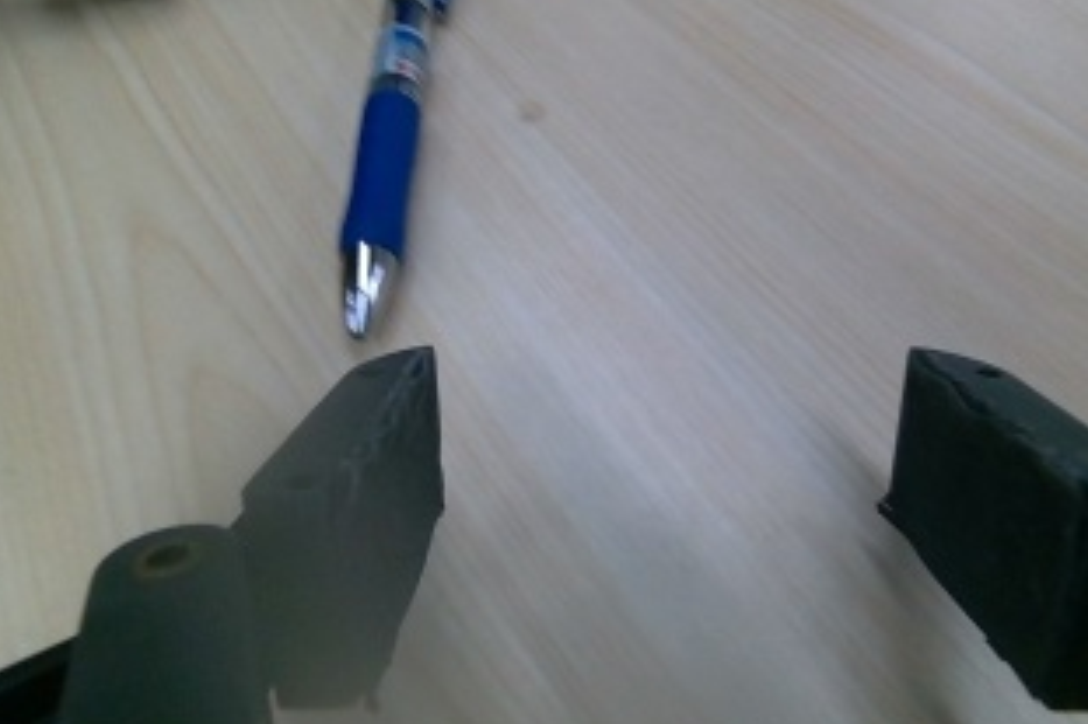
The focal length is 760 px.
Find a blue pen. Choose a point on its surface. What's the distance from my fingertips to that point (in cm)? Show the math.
Where the fingertips would meet: pixel (664, 397), depth ≈ 11.2 cm
Blue pen: pixel (372, 243), depth ≈ 13.4 cm
Forward = object depth − fingertip depth = 13.4 − 11.2 = 2.2 cm
Right of the fingertips ≈ -5.0 cm
Down from the fingertips ≈ -2.6 cm
Total distance = √(forward² + right² + down²) = √(2.2² + (-5.0)² + (-2.6)²) = 6.0 cm
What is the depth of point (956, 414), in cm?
8.1
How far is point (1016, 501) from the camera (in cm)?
7.1
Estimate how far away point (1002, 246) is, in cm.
13.4
